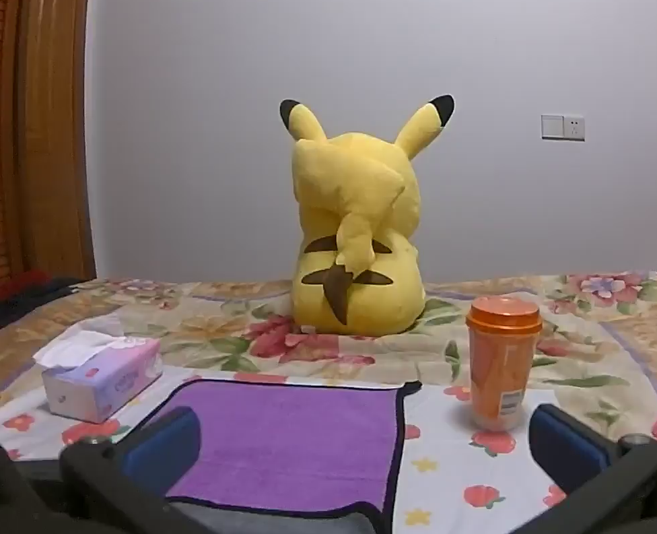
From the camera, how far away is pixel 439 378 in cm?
66.7

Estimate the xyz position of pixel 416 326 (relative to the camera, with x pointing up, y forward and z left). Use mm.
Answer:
(-107, 892, -159)

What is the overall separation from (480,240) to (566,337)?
1.030 metres

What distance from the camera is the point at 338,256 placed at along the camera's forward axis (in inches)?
32.00

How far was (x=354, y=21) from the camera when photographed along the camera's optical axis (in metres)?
1.704

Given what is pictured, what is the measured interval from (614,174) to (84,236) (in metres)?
2.174

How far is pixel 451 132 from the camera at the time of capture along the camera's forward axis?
5.650 feet

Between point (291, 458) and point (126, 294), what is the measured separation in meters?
0.776

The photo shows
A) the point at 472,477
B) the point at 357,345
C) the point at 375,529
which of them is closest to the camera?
the point at 375,529

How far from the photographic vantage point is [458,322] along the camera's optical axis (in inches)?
34.72

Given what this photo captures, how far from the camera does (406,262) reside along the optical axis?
35.06 inches

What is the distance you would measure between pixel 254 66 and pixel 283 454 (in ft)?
5.475

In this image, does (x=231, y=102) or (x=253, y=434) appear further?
(x=231, y=102)

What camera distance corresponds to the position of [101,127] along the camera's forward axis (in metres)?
1.981

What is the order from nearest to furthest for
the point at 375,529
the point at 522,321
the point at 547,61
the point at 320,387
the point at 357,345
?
the point at 375,529
the point at 522,321
the point at 320,387
the point at 357,345
the point at 547,61

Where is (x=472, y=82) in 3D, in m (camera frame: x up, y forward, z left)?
(0.675, 1.670, -0.508)

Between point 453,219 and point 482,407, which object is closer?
point 482,407

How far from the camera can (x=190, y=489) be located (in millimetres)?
405

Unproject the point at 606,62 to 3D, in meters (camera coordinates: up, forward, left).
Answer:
(0.783, 1.537, -1.015)

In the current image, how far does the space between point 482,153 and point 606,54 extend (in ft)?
2.105

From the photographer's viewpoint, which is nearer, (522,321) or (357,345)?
(522,321)

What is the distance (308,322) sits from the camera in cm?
86.3

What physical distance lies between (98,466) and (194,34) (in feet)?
6.778
